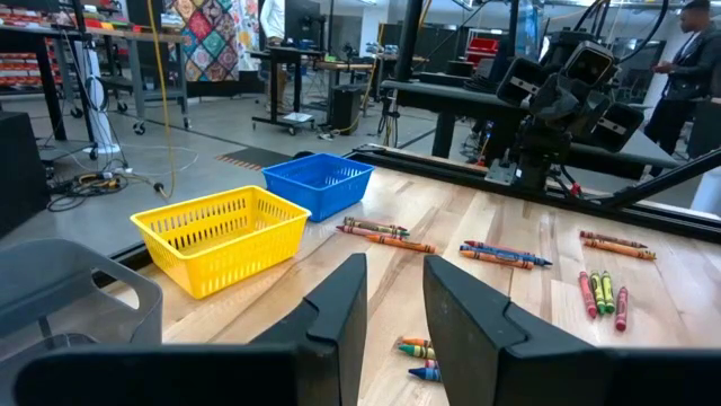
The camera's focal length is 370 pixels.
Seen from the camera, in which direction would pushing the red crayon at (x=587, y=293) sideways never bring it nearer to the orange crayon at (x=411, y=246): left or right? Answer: right
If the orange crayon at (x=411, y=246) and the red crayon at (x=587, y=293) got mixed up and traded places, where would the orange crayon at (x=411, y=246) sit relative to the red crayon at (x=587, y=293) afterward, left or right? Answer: right
